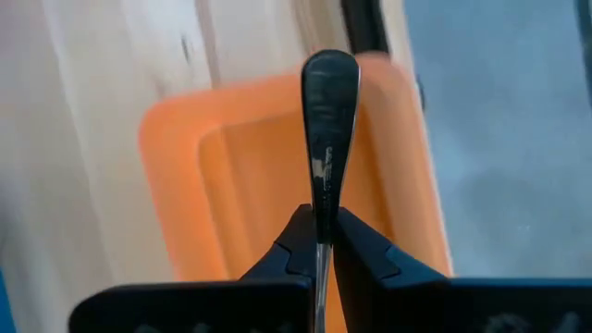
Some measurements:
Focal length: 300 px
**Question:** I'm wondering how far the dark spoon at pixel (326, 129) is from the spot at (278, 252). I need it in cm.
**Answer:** The dark spoon at pixel (326, 129) lies at a distance from the spot at (278, 252) of about 3.6 cm.

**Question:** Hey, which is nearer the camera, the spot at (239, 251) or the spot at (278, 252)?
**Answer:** Comparing the spot at (239, 251) and the spot at (278, 252), the smaller distance from the camera belongs to the spot at (278, 252).

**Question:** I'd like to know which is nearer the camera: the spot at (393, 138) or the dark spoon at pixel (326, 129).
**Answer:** In this photo, of the spot at (393, 138) and the dark spoon at pixel (326, 129), the one closer to the camera is the dark spoon at pixel (326, 129).

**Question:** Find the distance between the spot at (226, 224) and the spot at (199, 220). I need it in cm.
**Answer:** The distance separating the spot at (226, 224) and the spot at (199, 220) is roughly 1.7 cm.

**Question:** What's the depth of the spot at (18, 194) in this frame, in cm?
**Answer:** The range from the camera to the spot at (18, 194) is 18.0 cm.

